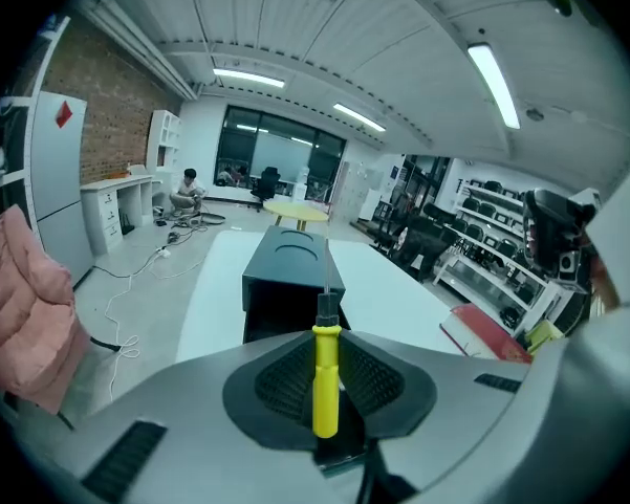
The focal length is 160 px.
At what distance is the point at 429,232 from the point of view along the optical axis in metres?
1.37

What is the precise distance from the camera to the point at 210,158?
136.39 inches

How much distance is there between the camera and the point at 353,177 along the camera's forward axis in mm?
4605

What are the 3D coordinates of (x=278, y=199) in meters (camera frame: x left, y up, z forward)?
(1.074, 1.524, 4.450)

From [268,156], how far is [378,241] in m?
3.85

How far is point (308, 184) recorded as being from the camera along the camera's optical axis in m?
4.83

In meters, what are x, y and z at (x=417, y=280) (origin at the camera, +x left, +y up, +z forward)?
(-1.167, -0.324, 1.586)

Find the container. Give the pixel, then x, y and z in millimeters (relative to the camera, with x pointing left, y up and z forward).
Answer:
(289, 274), at (38, -33, 234)

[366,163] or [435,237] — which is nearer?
[435,237]

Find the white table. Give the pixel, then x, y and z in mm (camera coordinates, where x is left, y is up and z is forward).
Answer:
(390,287), at (-213, -102, 414)

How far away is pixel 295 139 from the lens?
4119mm

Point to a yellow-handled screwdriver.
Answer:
(325,378)

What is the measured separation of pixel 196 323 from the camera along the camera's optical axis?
195 mm

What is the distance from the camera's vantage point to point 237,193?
13.440 feet

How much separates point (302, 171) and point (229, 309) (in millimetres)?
4466

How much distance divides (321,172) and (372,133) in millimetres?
1984

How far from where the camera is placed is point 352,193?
484.0 cm

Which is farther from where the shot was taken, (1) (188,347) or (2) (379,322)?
(2) (379,322)

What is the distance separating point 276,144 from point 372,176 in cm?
318.4

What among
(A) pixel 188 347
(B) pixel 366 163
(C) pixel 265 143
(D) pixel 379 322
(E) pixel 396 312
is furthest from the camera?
(B) pixel 366 163
